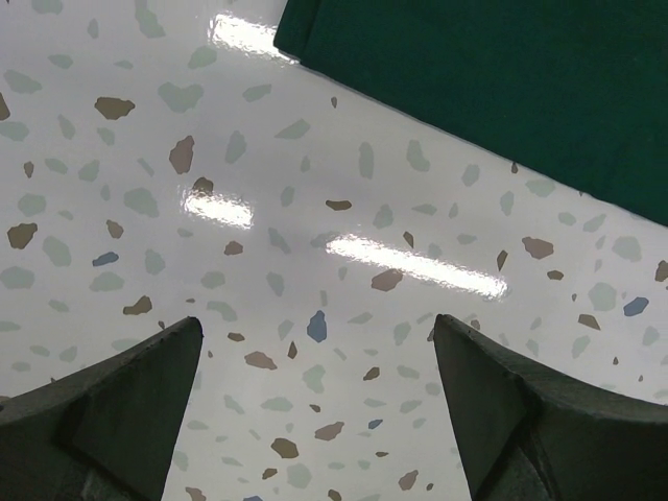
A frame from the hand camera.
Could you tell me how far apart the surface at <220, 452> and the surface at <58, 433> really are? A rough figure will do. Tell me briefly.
roughly 0.24 m
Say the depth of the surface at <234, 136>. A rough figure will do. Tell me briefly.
Close to 0.21 m.
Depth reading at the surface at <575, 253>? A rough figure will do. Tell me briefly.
That's 0.24 m.
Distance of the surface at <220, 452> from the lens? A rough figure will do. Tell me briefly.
The camera is 0.28 m from the surface at <220, 452>.
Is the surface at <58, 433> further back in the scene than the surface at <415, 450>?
No
